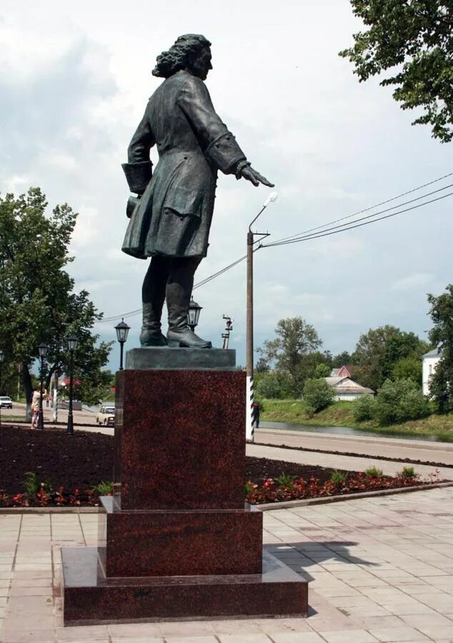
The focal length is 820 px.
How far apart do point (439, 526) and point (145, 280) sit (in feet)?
16.4

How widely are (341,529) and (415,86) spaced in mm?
10434

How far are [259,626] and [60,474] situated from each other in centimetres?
736

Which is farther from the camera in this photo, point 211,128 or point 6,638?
point 211,128

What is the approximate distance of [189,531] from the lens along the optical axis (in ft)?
17.2

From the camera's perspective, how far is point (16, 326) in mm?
35312

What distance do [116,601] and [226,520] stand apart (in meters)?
0.85

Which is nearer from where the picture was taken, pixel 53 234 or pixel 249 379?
pixel 249 379

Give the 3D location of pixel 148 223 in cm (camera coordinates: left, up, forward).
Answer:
(57, 72, 608)

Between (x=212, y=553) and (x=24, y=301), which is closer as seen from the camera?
(x=212, y=553)

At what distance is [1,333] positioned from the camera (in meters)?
35.9

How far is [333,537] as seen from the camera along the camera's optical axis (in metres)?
8.41

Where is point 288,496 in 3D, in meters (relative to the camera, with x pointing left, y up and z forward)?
(-0.82, -2.34, 10.99)

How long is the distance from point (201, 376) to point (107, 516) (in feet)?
3.52

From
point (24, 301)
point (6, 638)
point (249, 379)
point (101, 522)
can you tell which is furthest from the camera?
point (24, 301)

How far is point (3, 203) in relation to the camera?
37219mm

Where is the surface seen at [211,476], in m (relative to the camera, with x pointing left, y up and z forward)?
(0.10, -1.01, 5.39)

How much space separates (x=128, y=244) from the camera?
606cm

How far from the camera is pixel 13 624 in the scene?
4910 mm

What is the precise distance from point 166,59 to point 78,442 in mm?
13423

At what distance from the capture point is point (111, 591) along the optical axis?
4957 mm

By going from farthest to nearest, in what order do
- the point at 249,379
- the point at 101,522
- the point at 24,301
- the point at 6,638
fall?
the point at 24,301 → the point at 249,379 → the point at 101,522 → the point at 6,638

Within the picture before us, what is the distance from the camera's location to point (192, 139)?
5.96 metres
